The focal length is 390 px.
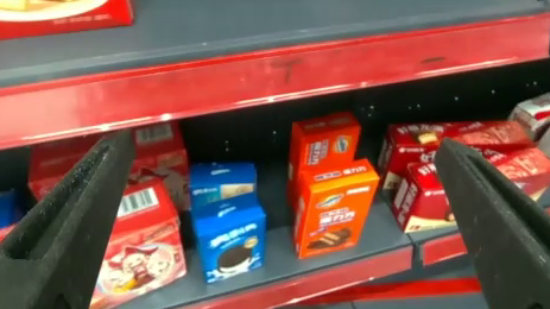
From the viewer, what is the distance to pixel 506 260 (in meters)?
0.094

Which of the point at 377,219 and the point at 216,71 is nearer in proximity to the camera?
the point at 216,71

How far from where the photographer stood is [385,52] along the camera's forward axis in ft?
1.069

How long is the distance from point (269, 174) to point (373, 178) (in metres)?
0.250

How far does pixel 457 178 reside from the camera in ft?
0.386

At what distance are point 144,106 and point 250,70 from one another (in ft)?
0.267

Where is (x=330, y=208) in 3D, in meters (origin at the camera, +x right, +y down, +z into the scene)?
(0.076, 0.075, 0.549)

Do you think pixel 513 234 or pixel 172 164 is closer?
pixel 513 234

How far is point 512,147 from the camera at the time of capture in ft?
2.238

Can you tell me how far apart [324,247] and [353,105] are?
276 millimetres

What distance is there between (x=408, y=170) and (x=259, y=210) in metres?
0.261

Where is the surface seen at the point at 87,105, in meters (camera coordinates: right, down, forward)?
(-0.131, -0.034, 0.267)

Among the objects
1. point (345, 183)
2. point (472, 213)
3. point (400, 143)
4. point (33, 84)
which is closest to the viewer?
point (472, 213)

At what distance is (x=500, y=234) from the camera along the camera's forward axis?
0.316 feet

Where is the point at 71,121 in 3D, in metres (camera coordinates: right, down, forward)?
(-0.143, -0.023, 0.267)

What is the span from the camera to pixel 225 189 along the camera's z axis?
563 mm

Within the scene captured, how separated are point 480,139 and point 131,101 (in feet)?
1.988

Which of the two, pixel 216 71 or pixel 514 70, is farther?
pixel 514 70

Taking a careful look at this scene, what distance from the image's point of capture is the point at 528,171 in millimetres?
643

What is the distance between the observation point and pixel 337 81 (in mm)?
320

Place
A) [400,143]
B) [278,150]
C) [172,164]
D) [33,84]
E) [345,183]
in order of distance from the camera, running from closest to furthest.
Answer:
[33,84]
[345,183]
[172,164]
[400,143]
[278,150]

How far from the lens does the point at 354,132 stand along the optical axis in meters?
0.617

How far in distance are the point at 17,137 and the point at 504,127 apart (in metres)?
0.729
